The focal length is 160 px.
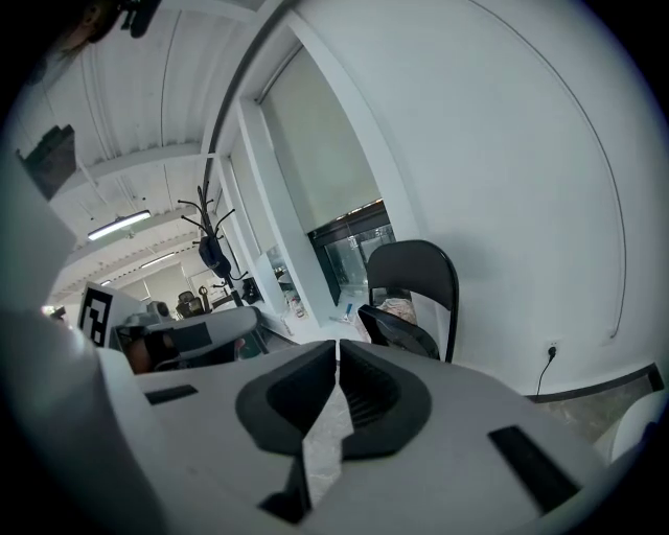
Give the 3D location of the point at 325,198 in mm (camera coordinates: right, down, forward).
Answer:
(-62, -424, 976)

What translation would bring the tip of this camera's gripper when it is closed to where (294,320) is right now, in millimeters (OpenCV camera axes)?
(-413, 531, 1429)

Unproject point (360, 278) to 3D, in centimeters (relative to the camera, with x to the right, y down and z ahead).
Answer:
(19.9, 12.0, 124.2)

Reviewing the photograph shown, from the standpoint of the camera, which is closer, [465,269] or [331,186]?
[465,269]

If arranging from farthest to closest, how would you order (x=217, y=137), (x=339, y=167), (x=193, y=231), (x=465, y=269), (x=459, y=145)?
(x=193, y=231)
(x=217, y=137)
(x=339, y=167)
(x=465, y=269)
(x=459, y=145)

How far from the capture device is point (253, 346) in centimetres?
183.4

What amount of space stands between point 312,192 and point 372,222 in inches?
18.41

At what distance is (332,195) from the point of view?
3.074 ft

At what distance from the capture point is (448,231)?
481 millimetres

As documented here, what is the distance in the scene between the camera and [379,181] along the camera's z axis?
1.800 ft

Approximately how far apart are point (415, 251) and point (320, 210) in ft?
2.413

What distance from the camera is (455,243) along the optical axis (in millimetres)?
484

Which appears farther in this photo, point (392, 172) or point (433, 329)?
point (433, 329)

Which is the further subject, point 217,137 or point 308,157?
point 217,137

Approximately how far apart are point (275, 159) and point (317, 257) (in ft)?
2.974

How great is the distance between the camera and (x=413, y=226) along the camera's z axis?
53.3 centimetres

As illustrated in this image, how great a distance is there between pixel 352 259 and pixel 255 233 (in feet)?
4.092

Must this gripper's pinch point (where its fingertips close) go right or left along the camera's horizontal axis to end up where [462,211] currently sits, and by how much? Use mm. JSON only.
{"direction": "right", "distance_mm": 430}

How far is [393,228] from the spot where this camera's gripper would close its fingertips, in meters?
0.563

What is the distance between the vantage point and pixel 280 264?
2.248m

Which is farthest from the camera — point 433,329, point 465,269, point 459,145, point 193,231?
point 193,231

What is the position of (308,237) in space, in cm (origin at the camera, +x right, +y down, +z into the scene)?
(-21.5, -21.1, 126.8)

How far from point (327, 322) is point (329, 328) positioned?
7.9cm

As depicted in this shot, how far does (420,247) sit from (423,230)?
0.335 feet

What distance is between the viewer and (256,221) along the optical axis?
162.3 centimetres

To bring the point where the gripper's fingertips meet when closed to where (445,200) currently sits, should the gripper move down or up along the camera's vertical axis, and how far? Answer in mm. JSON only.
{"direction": "up", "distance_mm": 268}

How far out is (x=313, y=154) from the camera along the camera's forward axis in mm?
907
